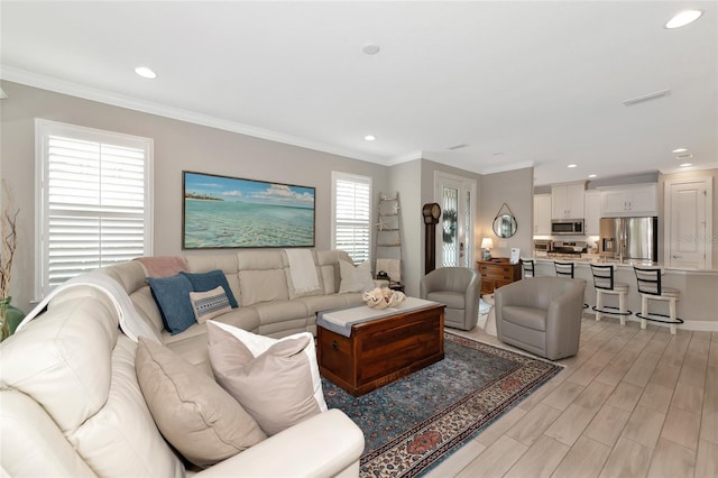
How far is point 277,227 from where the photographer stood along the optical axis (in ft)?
14.1

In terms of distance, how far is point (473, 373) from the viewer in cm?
285

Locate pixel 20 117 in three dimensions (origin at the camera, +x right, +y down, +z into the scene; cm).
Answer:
(-299, -108, 271)

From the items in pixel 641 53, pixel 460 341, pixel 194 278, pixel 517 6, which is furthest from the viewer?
pixel 460 341

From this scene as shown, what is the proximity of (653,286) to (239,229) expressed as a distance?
557cm

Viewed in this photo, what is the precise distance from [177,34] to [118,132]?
1632 millimetres

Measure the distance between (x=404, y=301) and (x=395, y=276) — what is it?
203 centimetres

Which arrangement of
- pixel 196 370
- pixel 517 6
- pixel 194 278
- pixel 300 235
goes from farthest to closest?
pixel 300 235
pixel 194 278
pixel 517 6
pixel 196 370

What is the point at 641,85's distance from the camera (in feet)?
9.07

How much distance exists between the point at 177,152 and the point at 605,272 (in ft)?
19.4

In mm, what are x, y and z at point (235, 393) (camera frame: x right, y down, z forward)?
(-463, 576, 1146)

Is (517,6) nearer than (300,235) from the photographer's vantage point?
Yes

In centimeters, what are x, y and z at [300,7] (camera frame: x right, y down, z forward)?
(-36, -140, 186)

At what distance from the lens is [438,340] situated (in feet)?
10.1

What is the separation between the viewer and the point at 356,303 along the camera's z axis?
3.80 metres

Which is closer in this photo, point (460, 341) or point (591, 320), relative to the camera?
point (460, 341)

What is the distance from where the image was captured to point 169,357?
1.06 metres

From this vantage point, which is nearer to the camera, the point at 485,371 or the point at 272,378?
the point at 272,378

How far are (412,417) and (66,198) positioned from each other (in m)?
3.62

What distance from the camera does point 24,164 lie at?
273 centimetres

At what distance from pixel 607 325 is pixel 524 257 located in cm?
173

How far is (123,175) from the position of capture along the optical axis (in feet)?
10.5

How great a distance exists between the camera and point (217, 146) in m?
3.81
